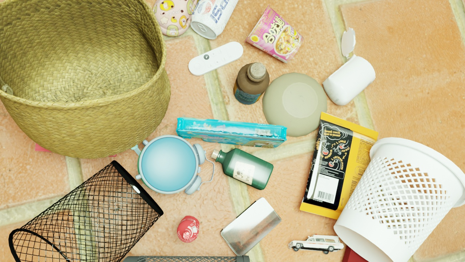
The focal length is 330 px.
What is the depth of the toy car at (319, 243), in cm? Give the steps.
Opposite edges: (288, 243), (344, 246)
True size: about 12.1 cm
Apparent size = sqrt((344 - 288)^2 + (246 - 243)^2) = 56 px
Distance = focal length * true size / apparent size = 330 * 12.1 / 56 = 71.3 cm
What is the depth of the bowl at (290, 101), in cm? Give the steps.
Opposite edges: (262, 104), (327, 104)
True size: about 14.8 cm
Apparent size = 327 - 262 = 65 px
Distance = focal length * true size / apparent size = 330 * 14.8 / 65 = 75.1 cm
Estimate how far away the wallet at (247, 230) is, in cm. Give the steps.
Opposite edges: (228, 246), (272, 207)
True size: about 12.7 cm
Apparent size = sqrt((272 - 228)^2 + (246 - 207)^2) = 59 px
Distance = focal length * true size / apparent size = 330 * 12.7 / 59 = 71.0 cm
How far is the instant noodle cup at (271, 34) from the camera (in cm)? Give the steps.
Opposite edges: (256, 23), (297, 50)
True size: about 11.3 cm
Apparent size = sqrt((297 - 256)^2 + (50 - 23)^2) = 49 px
Distance = focal length * true size / apparent size = 330 * 11.3 / 49 = 76.1 cm
